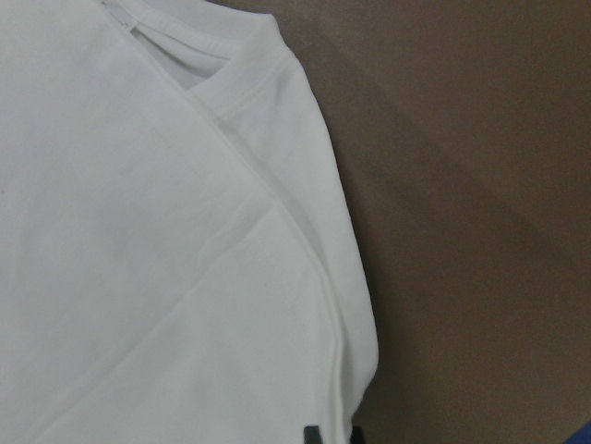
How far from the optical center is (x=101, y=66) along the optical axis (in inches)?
9.61

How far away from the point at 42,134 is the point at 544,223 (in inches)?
10.72

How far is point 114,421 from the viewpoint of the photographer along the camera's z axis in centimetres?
22.7

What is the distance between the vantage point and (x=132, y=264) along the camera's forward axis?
23.3 cm

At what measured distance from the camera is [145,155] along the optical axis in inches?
9.27

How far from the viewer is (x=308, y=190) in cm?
21.1

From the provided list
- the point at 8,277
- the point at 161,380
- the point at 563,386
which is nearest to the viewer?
the point at 563,386

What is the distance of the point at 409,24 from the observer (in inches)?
8.36

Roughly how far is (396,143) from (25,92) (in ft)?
0.72

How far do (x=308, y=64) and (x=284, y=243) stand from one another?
0.310ft

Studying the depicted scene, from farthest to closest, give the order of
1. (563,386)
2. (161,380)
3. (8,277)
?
(8,277) → (161,380) → (563,386)

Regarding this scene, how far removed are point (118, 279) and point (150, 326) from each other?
0.106 feet

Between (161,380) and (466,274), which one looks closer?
(466,274)

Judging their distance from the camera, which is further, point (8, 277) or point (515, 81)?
point (8, 277)

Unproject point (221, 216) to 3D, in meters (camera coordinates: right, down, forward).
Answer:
(-0.039, -0.002, 0.221)

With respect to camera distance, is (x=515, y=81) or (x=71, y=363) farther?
(x=71, y=363)

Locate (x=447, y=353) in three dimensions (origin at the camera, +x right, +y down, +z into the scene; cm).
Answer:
(7.0, 6.2, 19.9)

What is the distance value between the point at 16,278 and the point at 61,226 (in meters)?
0.04

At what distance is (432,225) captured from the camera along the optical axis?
20.4 centimetres

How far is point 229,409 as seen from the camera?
0.683 ft

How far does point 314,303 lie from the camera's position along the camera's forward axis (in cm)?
18.9

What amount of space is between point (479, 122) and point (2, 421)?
0.30 meters

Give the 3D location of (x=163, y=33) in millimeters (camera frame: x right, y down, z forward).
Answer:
(-74, -104, 237)
